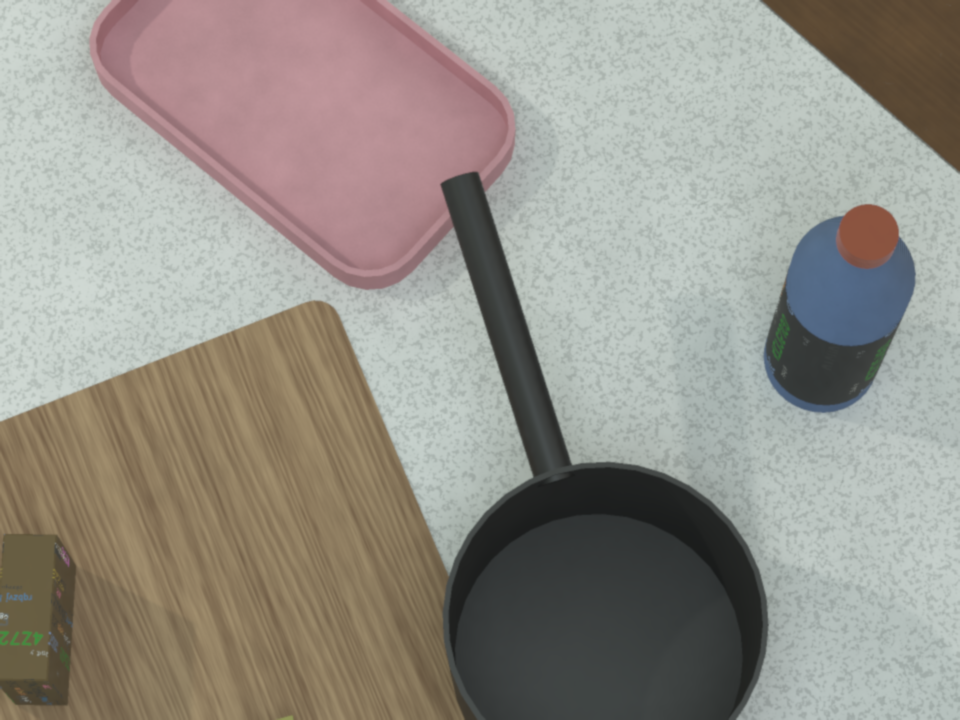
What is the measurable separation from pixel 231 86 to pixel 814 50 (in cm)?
34.7

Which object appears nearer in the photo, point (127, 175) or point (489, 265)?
point (489, 265)

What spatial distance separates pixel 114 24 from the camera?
64.18 inches

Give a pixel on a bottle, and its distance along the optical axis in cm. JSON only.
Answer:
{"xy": [839, 309], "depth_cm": 141.1}

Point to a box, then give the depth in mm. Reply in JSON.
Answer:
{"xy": [36, 619], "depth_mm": 1450}

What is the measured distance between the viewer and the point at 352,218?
159.4 cm

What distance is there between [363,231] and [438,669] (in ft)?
0.857

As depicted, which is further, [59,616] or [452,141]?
[452,141]

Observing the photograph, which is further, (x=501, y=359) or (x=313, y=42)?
(x=313, y=42)

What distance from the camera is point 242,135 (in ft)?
5.281

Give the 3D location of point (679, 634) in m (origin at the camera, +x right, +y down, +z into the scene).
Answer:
(0.110, 0.152, 1.517)

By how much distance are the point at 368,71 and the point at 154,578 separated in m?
0.328

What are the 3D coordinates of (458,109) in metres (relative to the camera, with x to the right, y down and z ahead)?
(-0.013, -0.148, 1.614)

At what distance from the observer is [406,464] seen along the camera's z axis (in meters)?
1.552

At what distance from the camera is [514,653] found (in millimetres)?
1514

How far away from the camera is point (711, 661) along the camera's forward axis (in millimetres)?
1512

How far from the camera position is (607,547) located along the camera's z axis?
5.026ft

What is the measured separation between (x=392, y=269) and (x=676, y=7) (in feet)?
0.795

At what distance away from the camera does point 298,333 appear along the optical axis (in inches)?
61.99
